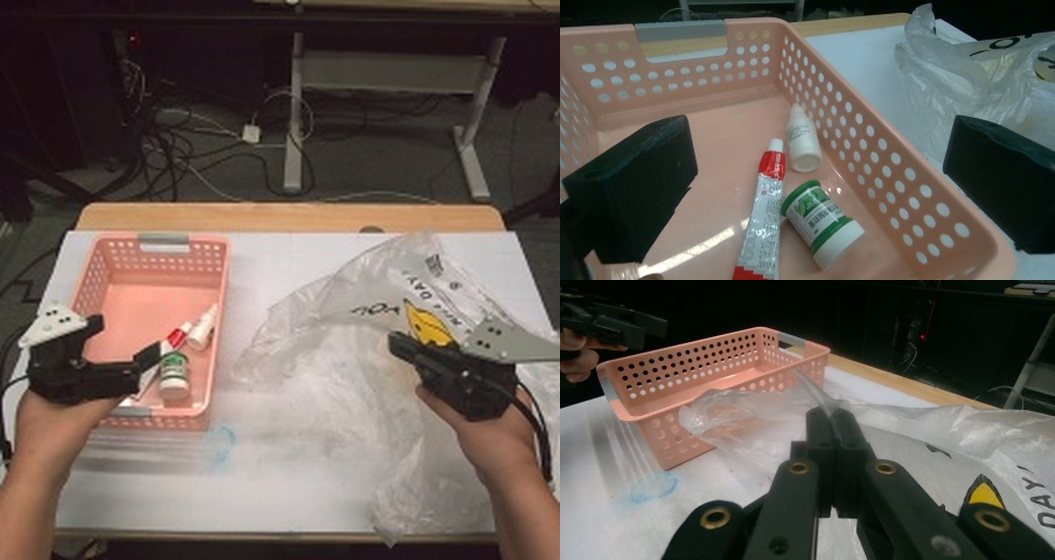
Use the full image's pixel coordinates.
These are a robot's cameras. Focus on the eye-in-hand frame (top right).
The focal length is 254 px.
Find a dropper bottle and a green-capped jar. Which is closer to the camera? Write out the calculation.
Dropper bottle: pixel (802, 142), depth ≈ 23.0 cm
Green-capped jar: pixel (823, 225), depth ≈ 17.3 cm
Comparison: 17.3 < 23.0
Closer: green-capped jar
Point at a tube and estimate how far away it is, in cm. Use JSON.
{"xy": [762, 228], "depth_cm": 18.9}
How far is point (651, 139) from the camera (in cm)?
6.5
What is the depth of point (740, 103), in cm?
29.6
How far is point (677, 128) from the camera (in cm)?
7.4
